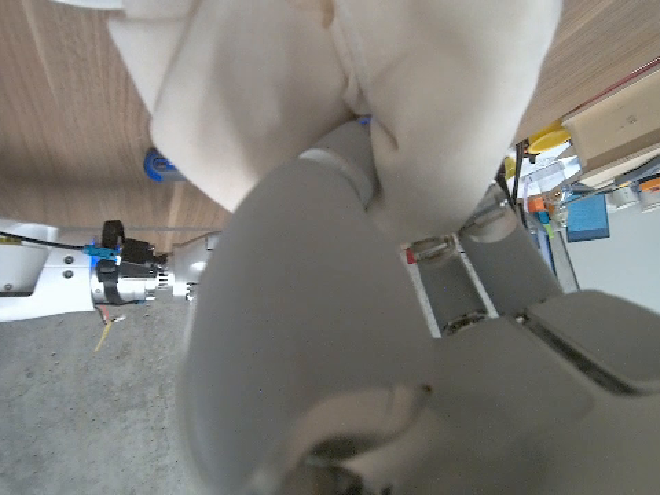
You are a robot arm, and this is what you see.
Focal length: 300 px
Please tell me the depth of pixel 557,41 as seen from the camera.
Approximately 13.3 inches
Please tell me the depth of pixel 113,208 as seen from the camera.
Approximately 18.4 inches
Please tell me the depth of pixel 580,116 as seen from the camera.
Approximately 20.4 inches
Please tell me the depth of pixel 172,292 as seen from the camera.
Approximately 13.6 inches
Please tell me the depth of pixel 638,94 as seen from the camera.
Approximately 18.4 inches
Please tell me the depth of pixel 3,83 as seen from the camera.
Approximately 10.0 inches
